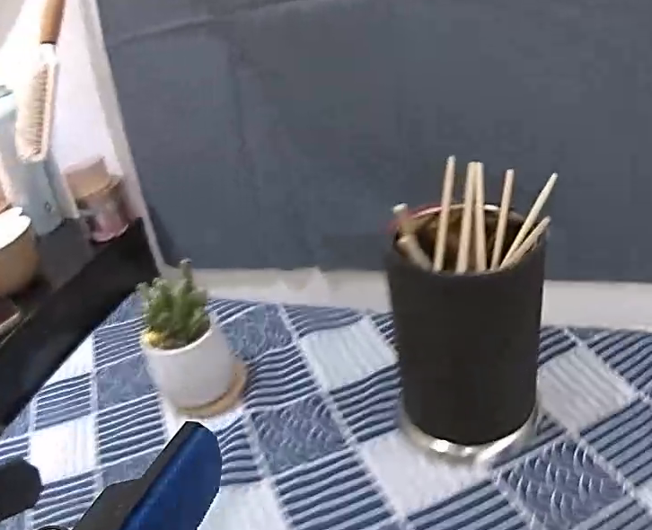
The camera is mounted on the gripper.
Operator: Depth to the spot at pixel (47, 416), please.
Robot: Approx. 50.4 cm
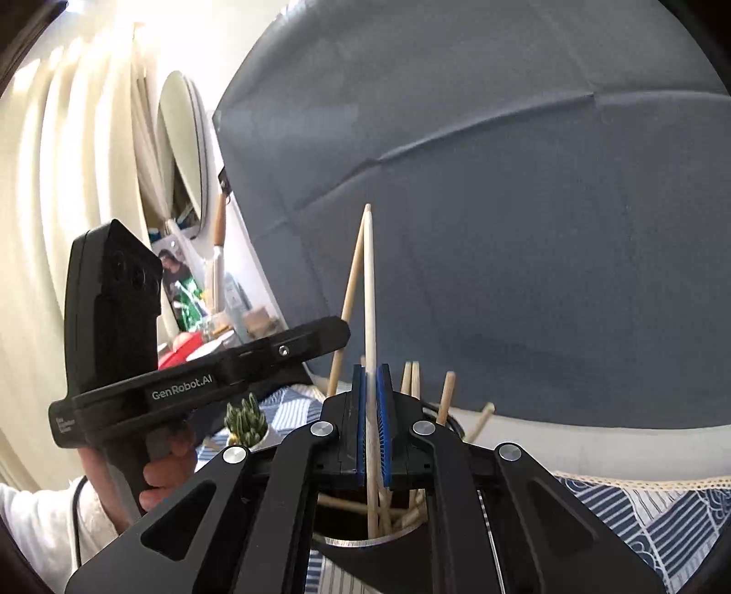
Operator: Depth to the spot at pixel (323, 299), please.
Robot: Approx. 43.2 cm
